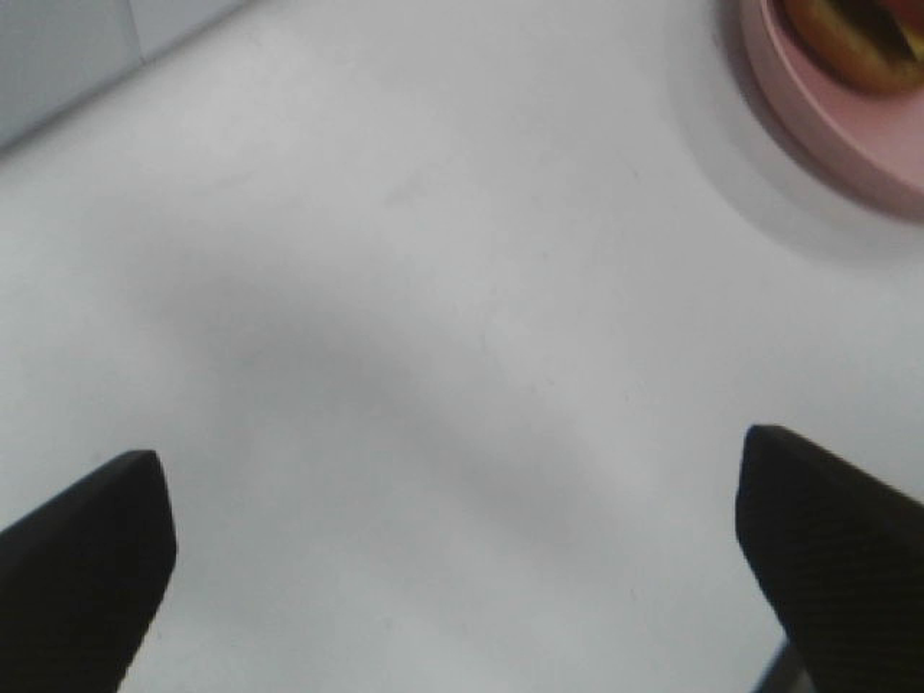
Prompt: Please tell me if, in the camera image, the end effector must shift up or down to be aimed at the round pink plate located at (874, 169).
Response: Up

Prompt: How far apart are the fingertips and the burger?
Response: 33.3 cm

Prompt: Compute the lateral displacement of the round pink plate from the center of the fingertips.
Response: Right 18.4 cm

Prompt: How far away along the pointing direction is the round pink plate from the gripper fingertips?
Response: 21.2 cm

